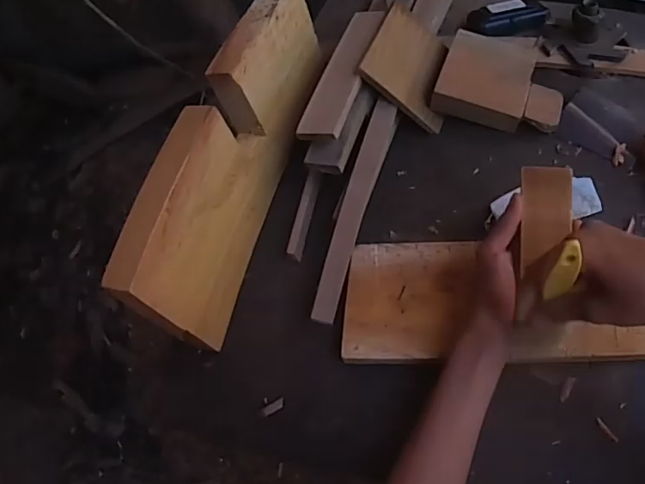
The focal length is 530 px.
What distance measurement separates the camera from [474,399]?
15.00 inches

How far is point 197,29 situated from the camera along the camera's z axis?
1.398m

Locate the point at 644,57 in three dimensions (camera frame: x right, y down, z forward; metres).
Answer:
(0.377, -0.245, 0.540)

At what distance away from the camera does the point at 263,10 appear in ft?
1.752

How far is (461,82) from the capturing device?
54.9cm

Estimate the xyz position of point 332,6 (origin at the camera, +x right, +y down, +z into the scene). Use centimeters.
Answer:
(-0.9, -36.7, 78.0)

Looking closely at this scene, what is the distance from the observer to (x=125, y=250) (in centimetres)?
42.0

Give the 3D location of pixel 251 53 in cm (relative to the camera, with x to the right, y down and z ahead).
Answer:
(-8.2, -18.6, 50.9)

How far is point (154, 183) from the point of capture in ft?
1.465

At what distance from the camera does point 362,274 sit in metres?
0.496

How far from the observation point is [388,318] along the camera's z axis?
0.467m

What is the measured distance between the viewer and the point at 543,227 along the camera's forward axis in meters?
0.391
